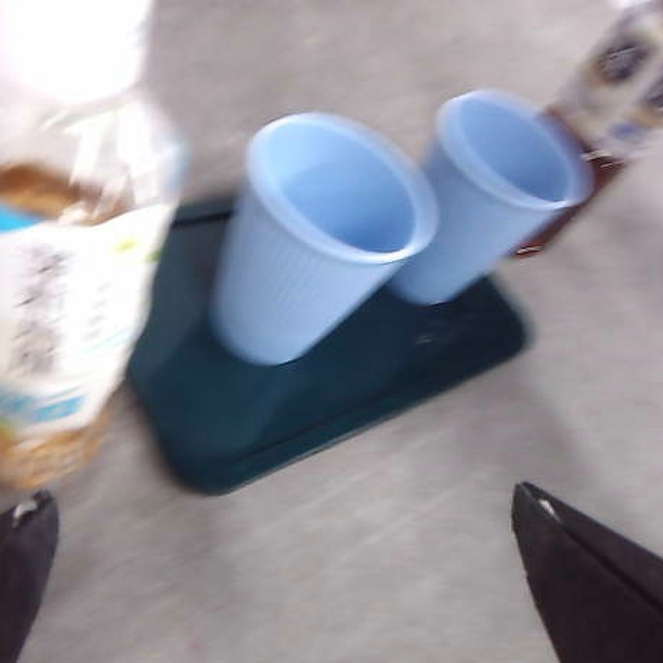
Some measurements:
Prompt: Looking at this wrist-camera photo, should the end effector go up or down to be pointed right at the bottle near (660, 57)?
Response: Up.

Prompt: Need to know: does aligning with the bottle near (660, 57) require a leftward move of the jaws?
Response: No.

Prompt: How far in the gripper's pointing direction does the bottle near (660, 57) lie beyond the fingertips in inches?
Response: Approximately 11.4 inches.

